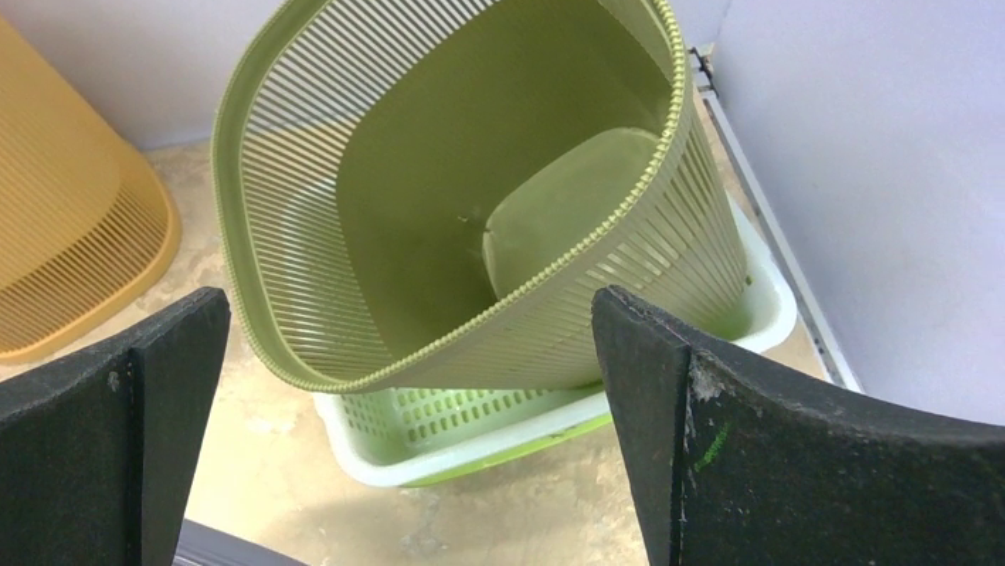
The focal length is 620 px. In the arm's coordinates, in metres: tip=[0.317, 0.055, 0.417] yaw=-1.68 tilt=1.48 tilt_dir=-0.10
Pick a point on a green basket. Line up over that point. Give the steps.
Green basket: at (464, 169)
Going straight down, the gripper lands at: (488, 531)
Gap right in the image ≈ 0.002 m
Gap up in the image ≈ 0.271 m
Image right, in the arm's axes = (cos(yaw), sin(yaw)) = (cos(-1.68), sin(-1.68)) = (-0.109, -0.994)
Image up, in the arm's axes = (-sin(yaw), cos(yaw)) = (0.994, -0.109)
Move = gap right · image right + gap up · image up = 0.002 · (-0.109, -0.994) + 0.271 · (0.994, -0.109) = (0.269, -0.032) m
Target = tip + move = (0.317, 0.055) + (0.269, -0.032) = (0.586, 0.023) m
Length of the move = √(0.269² + (-0.032)²) = 0.271 m
Lined up to begin with (within 0.02 m)? 0.271 ≥ 0.02, so no
